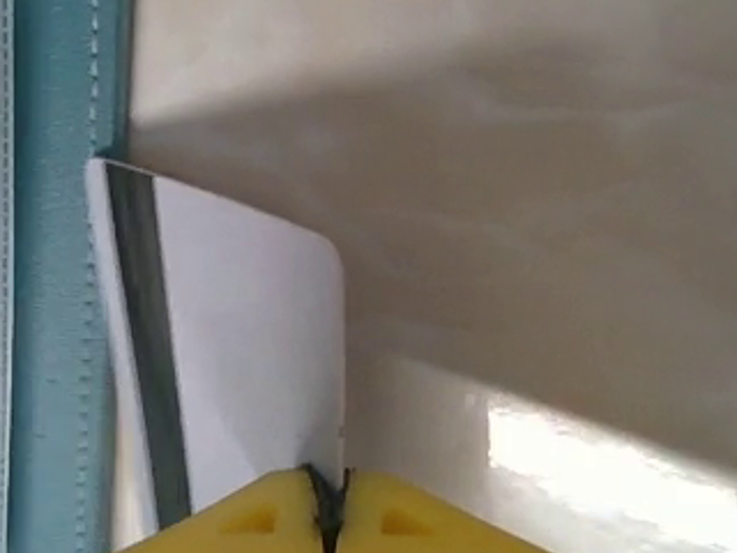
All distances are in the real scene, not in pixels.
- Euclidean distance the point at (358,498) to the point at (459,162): 40mm
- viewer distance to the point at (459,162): 105mm
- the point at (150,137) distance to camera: 119mm
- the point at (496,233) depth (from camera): 106mm
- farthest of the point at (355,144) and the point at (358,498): the point at (355,144)
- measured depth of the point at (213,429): 119mm
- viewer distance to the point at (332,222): 113mm
